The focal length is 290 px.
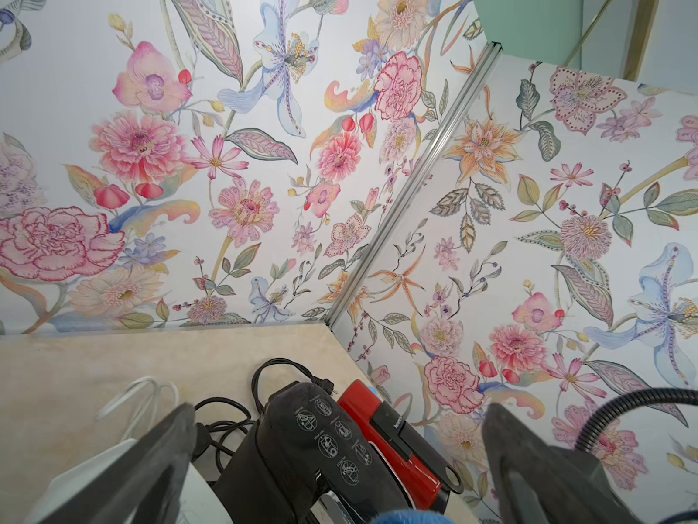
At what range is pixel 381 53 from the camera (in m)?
0.626

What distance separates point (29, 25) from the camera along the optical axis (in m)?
0.314

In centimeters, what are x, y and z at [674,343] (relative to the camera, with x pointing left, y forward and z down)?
(-62.7, 58.6, 14.7)

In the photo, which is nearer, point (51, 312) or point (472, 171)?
point (51, 312)

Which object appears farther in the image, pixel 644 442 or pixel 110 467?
pixel 644 442

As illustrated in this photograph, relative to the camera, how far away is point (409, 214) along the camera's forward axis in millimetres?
956

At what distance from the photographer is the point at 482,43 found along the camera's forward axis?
815 mm

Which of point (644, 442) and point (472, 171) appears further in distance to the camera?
point (472, 171)

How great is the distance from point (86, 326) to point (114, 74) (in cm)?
41.9

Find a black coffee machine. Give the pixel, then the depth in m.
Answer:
[315, 445], 0.299 m

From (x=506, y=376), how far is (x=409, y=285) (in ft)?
1.108

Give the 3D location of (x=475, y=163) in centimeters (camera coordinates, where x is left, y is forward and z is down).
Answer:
(-36.1, 84.7, -26.6)

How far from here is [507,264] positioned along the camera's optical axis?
771mm

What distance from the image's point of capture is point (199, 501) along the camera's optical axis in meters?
0.209

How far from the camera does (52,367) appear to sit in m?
0.440

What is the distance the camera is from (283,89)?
0.534 metres

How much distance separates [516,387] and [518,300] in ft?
0.643

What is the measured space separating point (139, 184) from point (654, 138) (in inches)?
39.47
